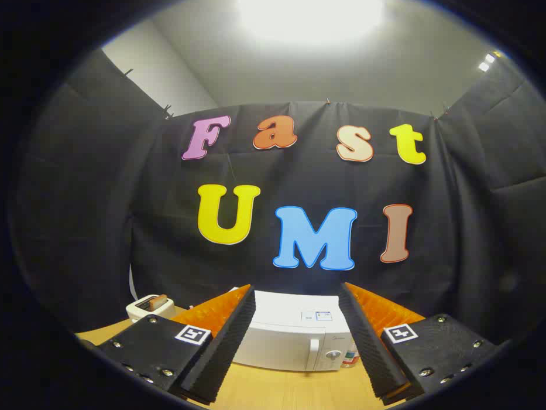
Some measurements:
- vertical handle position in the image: (313, 354)
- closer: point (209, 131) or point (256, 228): point (256, 228)
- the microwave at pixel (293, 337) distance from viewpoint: 14.3 inches
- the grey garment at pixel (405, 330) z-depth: not visible
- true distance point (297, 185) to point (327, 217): 7.9 inches
